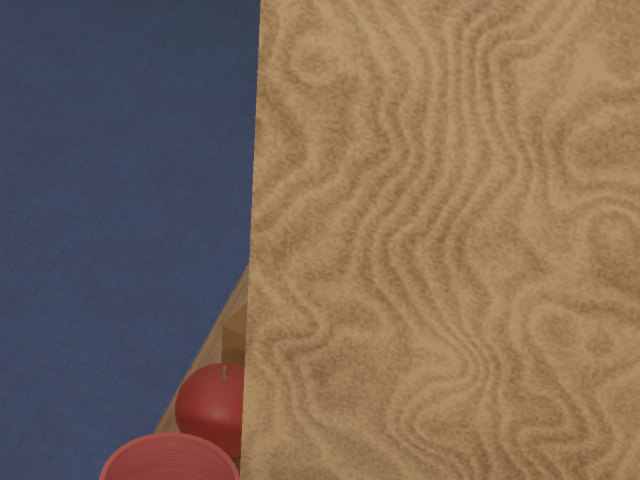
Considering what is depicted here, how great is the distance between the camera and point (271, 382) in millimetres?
1300

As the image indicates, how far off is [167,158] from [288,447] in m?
1.640

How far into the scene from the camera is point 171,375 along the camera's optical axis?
267.4 centimetres

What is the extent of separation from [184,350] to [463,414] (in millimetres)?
1459

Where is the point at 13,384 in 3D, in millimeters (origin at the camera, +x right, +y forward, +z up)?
(-335, 2652, -158)

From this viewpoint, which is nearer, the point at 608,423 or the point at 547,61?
the point at 547,61

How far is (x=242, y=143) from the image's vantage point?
2973 mm

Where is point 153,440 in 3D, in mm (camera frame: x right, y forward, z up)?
(-98, 1422, -118)

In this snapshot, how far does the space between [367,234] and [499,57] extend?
0.140m

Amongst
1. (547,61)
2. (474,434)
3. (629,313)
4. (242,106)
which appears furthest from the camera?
(242,106)

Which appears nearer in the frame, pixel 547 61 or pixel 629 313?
pixel 547 61

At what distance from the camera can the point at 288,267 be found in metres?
1.240

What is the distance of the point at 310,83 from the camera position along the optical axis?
1157 millimetres

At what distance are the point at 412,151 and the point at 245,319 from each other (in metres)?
0.419

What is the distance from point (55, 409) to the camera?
2.627m

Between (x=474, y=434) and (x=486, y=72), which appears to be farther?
(x=474, y=434)

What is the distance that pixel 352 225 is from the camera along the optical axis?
1206 millimetres

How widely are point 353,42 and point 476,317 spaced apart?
168mm

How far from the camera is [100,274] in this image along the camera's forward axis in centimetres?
278.8

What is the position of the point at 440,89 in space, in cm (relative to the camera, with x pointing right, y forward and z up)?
(5.6, 113.1, 7.0)

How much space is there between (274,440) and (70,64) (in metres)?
1.797

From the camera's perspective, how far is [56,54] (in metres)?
3.084

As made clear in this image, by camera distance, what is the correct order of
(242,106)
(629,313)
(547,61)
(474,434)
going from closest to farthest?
(547,61), (629,313), (474,434), (242,106)
